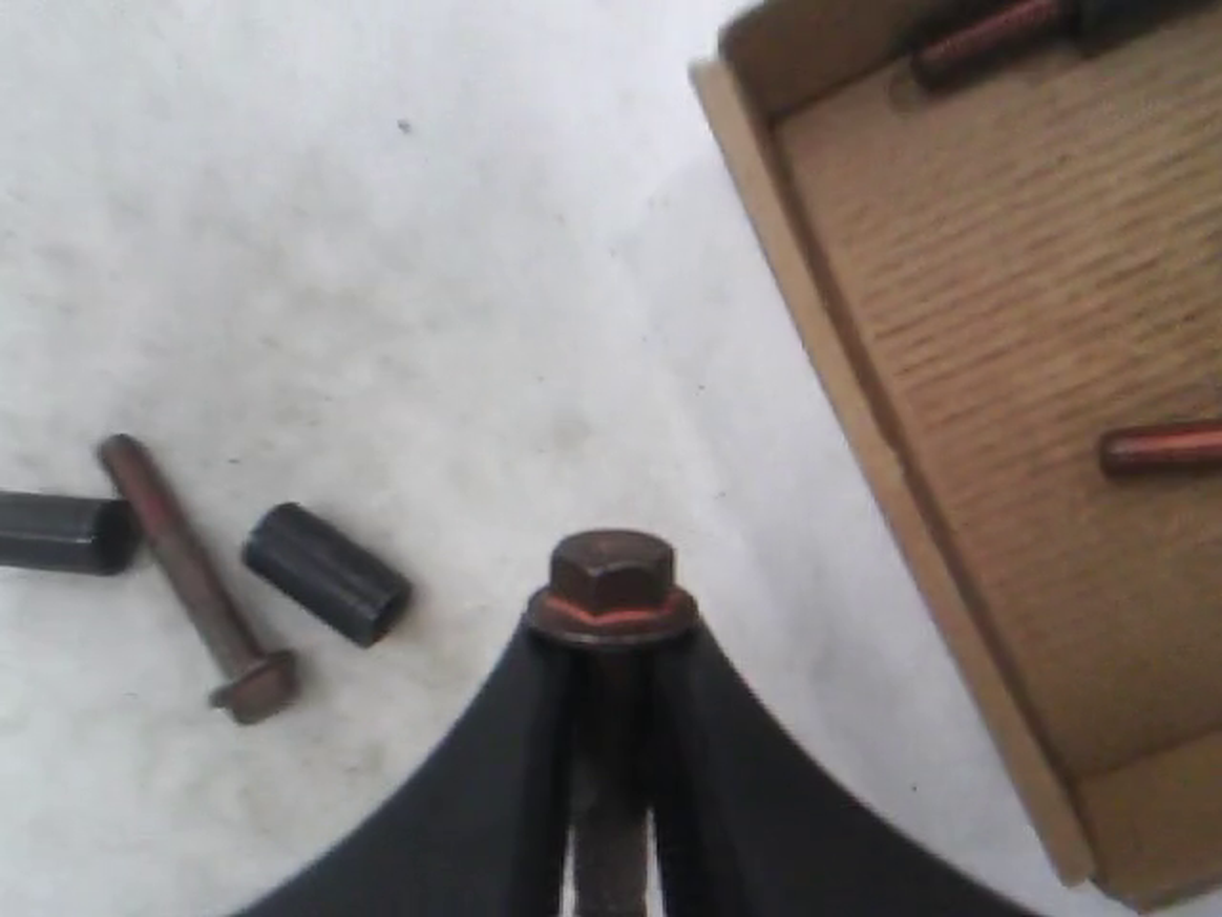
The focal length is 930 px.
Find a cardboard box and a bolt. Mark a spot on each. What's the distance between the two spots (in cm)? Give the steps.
Cardboard box: at (995, 253), depth ≈ 18.9 cm
Bolt: at (260, 679), depth ≈ 20.6 cm
Difference in the image plane ≈ 17.9 cm
Depth difference = 20.6 − 18.9 = 1.7 cm
Total distance = √(difference in the image plane² + depth difference²) = √(17.9² + 1.7²) = 18.0 cm
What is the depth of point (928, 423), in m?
0.192
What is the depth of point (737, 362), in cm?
20.0
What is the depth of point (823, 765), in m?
0.198
